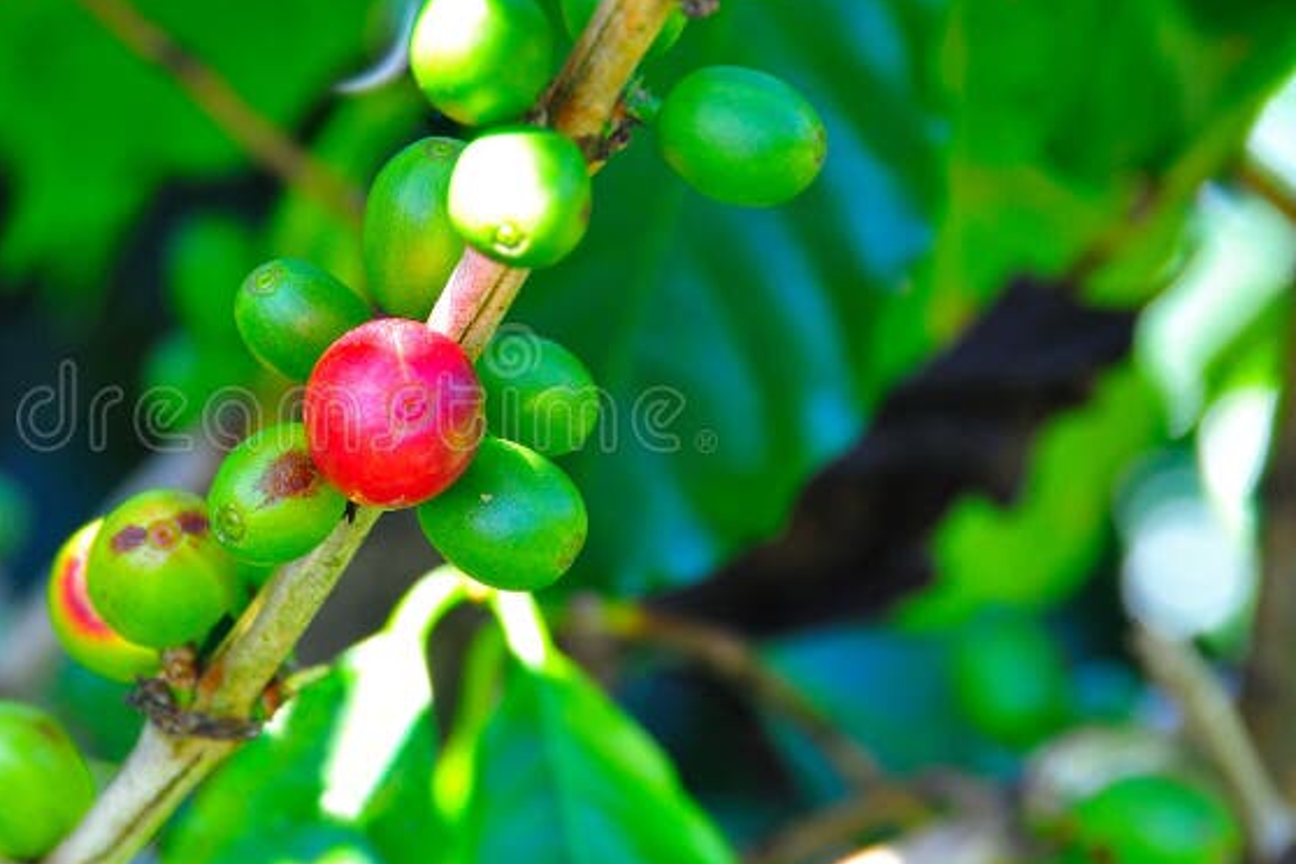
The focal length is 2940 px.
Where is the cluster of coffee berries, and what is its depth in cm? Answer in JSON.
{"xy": [414, 252], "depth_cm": 22.9}
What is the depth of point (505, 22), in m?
0.225
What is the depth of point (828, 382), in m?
0.334
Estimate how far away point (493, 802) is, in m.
0.279
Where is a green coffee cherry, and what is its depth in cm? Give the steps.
Pixel: (412, 228)
Edge pixels: (400, 314), (426, 138)
Size in pixels = √((426 - 400)² + (314 - 138)²) = 178 px
Actual size ≈ 1.4 cm
Depth = focal length × actual size / size in pixels = 2940 × 1.4 / 178 = 23.1 cm
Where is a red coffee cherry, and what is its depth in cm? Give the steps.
Pixel: (393, 412)
Edge pixels: (377, 505), (409, 321)
Size in pixels = √((409 - 377)² + (505 - 321)²) = 187 px
Actual size ≈ 1.4 cm
Depth = focal length × actual size / size in pixels = 2940 × 1.4 / 187 = 22.0 cm
